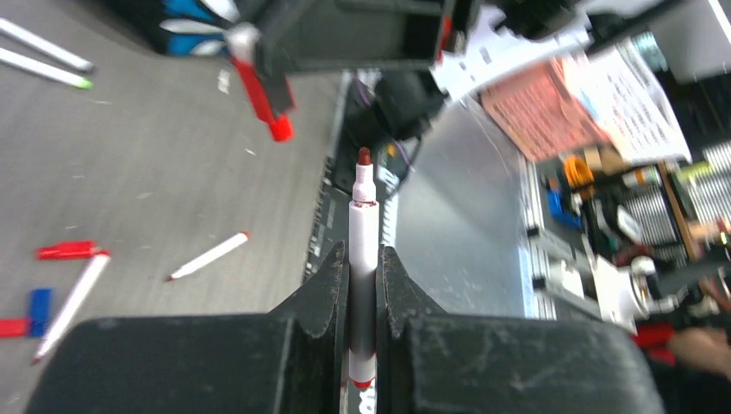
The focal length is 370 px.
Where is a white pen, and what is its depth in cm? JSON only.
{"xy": [240, 239], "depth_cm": 37.8}
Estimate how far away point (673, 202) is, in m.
2.388
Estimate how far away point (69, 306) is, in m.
0.275
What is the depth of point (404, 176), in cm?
58.7
